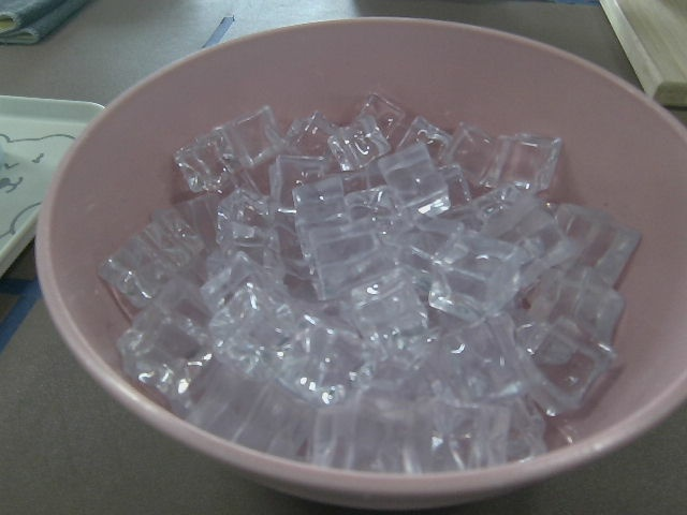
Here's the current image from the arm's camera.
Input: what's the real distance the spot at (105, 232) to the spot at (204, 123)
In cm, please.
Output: 6.8
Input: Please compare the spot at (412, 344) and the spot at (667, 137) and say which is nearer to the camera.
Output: spot at (412, 344)
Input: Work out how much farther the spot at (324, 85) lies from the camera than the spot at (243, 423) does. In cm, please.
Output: 10.8
